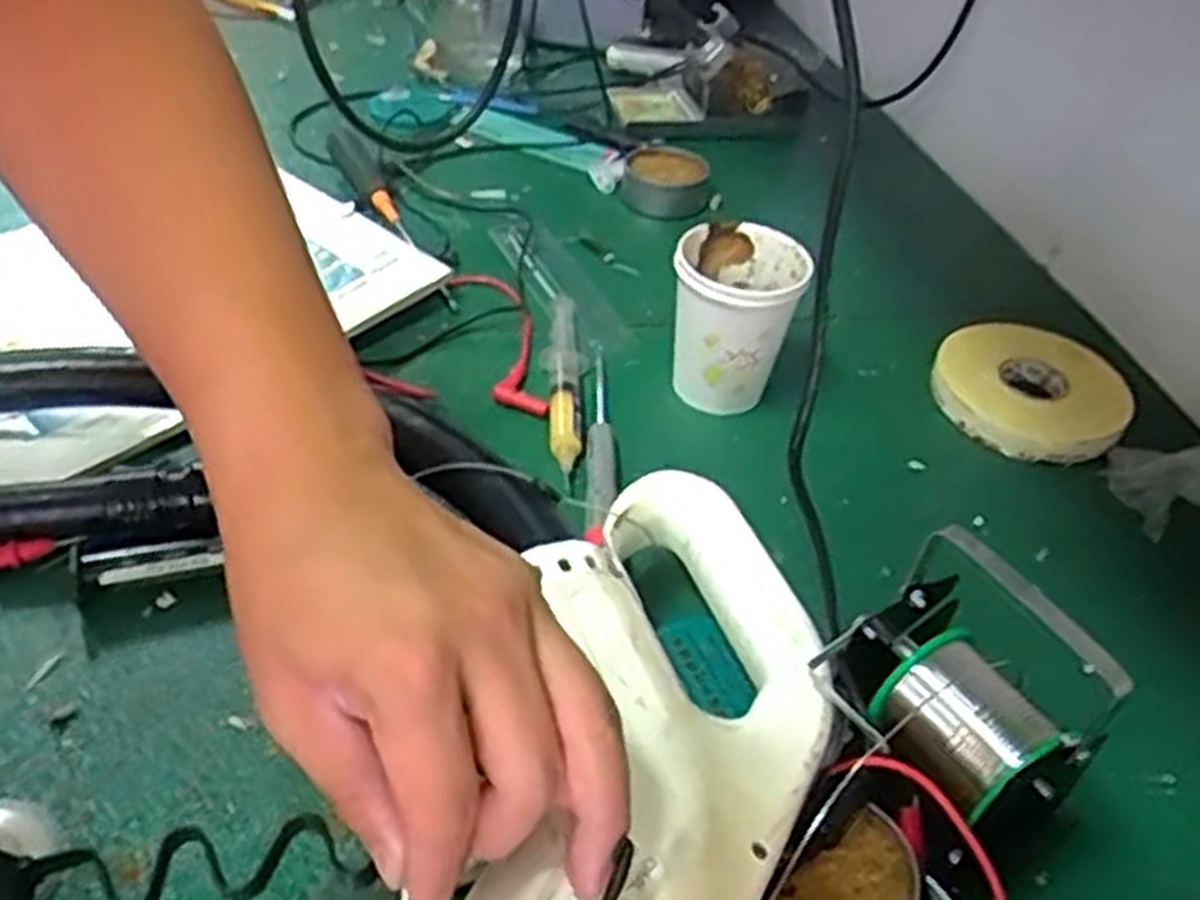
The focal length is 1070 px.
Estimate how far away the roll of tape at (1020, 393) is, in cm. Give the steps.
Edges: (938, 345), (1122, 437)
True size: about 12.3 cm
Size in the image = sqrt((1122 - 938)^2 + (437 - 345)^2) = 206 px
Distance from the camera = focal length * true size / size in the image = 1070 * 12.3 / 206 = 63.9 cm
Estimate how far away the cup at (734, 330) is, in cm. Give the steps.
Edges: (742, 221), (742, 413)
True size: about 10.9 cm
Size in the image = 413 - 221 = 192 px
Distance from the camera = focal length * true size / size in the image = 1070 * 10.9 / 192 = 60.7 cm
